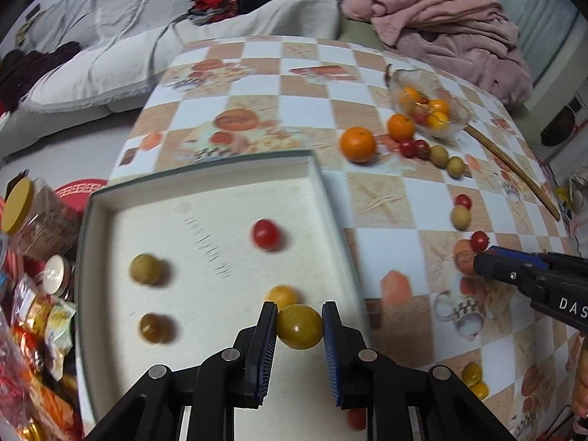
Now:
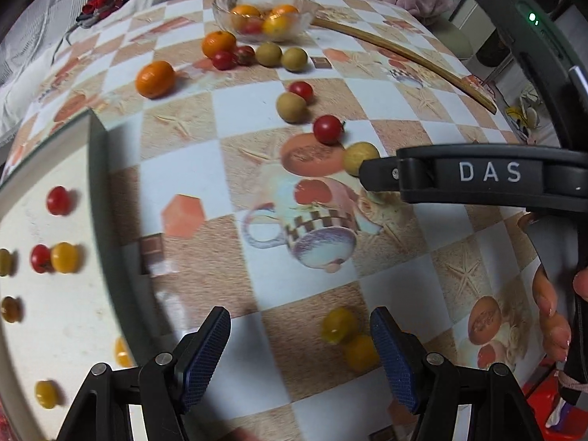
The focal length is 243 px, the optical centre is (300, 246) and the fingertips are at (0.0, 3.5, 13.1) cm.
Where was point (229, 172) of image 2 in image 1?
[426, 262]
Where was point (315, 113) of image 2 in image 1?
[468, 222]
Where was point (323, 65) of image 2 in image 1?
[466, 172]
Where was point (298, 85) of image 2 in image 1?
[463, 198]
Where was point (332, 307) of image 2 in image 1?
[467, 363]
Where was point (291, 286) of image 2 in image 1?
[451, 347]
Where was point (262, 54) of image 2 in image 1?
[437, 155]
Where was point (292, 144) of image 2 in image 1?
[458, 247]
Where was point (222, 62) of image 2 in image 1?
[407, 150]
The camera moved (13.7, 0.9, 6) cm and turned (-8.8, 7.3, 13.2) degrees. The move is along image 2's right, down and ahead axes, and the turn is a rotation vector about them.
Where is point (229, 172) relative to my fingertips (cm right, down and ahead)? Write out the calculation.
In image 1: (426, 262)
Lens distortion: too large to triangulate
Depth ≈ 15.9 cm
Right of the camera ≈ -5.0 cm
Down from the camera ≈ -5.1 cm
From the fingertips = (right, down, depth) - fingertips = (-5.0, -5.1, 15.9) - (0.0, 3.5, 13.1) = (-5.0, -8.6, 2.8) cm
Between the fingers? no
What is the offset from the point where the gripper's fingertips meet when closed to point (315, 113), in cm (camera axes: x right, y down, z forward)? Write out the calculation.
In image 1: (468, 222)
Lens distortion: too large to triangulate
Depth ≈ 18.5 cm
Right of the camera ≈ 1.3 cm
Down from the camera ≈ -11.3 cm
From the fingertips = (right, down, depth) - fingertips = (1.3, -11.3, 18.5) - (0.0, 3.5, 13.1) = (1.3, -14.8, 5.4) cm
Between the fingers? no
